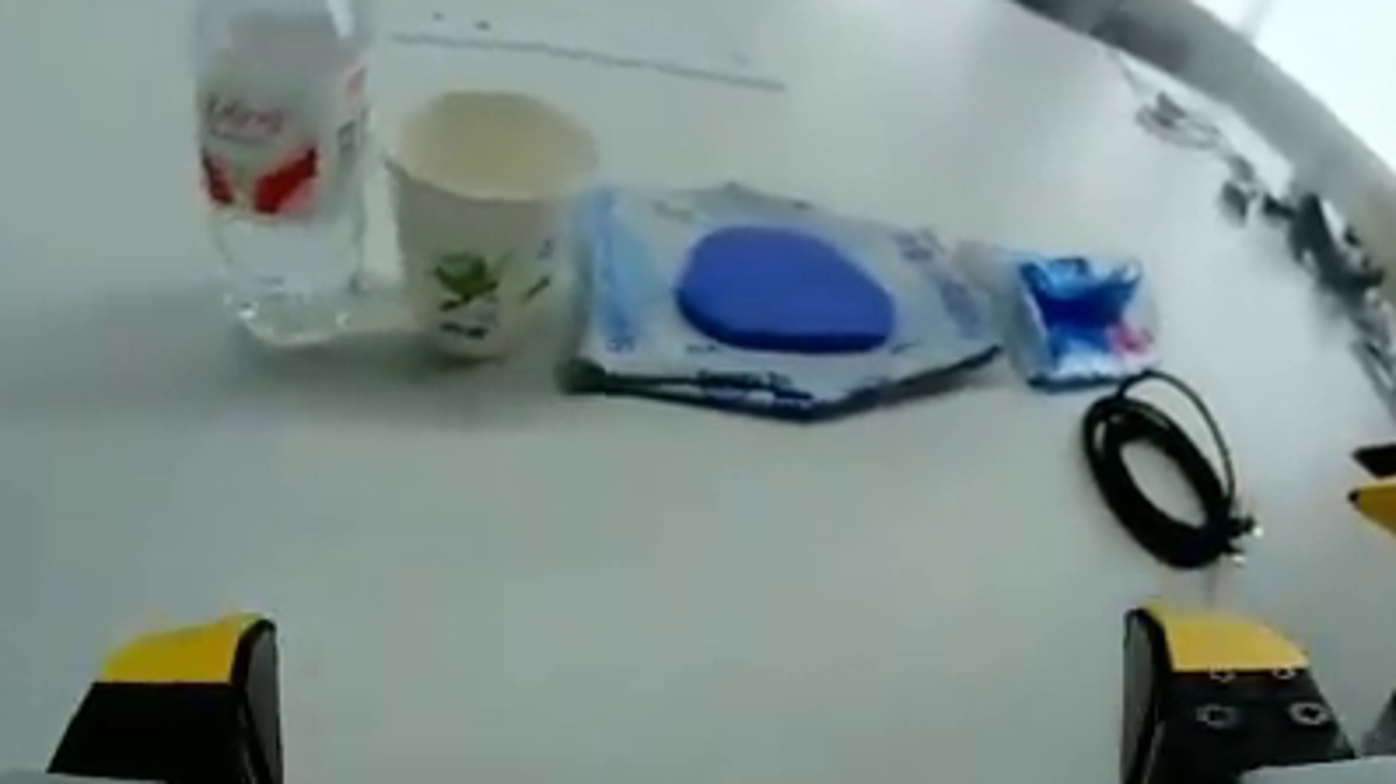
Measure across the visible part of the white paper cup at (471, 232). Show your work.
Physical span ~ 9.5 cm
Opposite edges: (441, 348), (507, 94)
Apparent span = sqrt((507 - 441)**2 + (348 - 94)**2) = 262 px
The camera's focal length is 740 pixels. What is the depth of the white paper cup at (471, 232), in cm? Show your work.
Distance = focal length * physical span / apparent span = 740 * 9.5 / 262 = 26.8 cm
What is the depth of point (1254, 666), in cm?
7.2
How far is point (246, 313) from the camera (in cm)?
23.9
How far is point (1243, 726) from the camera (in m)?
0.061
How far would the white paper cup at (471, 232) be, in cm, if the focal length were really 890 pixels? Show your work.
Distance = focal length * physical span / apparent span = 890 * 9.5 / 262 = 32.3 cm
